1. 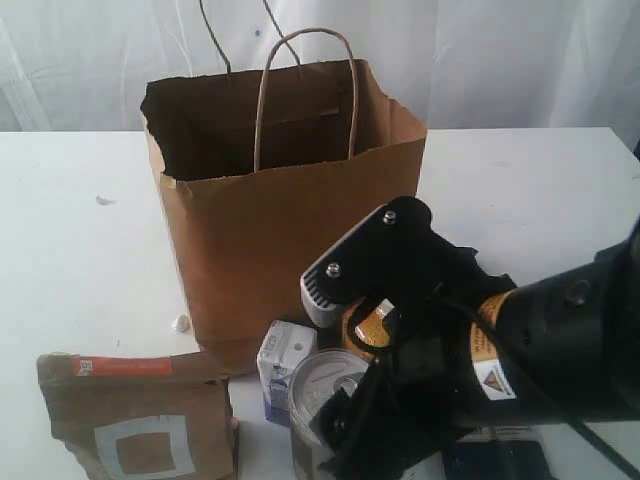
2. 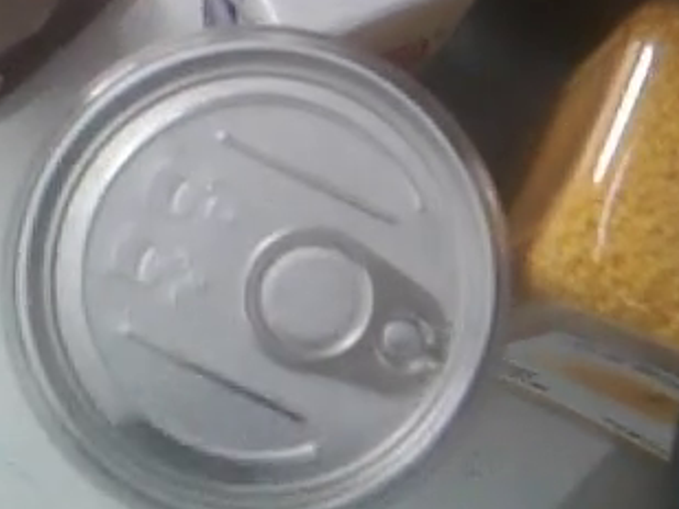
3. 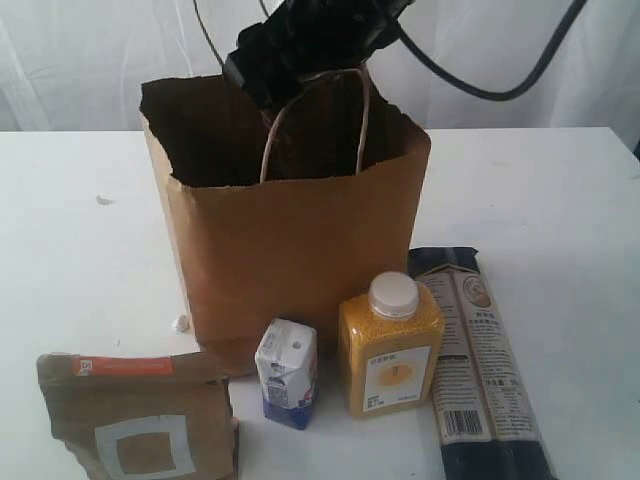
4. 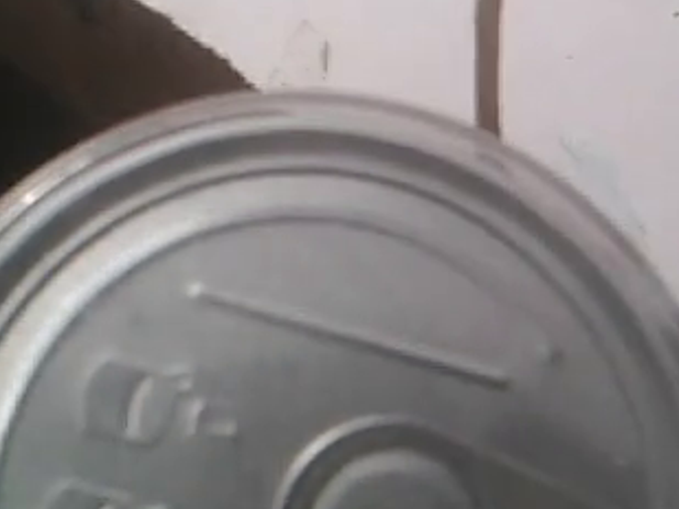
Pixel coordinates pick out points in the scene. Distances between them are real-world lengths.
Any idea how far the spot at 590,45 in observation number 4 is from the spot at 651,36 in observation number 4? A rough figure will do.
Roughly 3 cm in a straight line.
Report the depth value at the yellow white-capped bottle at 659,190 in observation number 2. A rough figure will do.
It's 16 cm away.
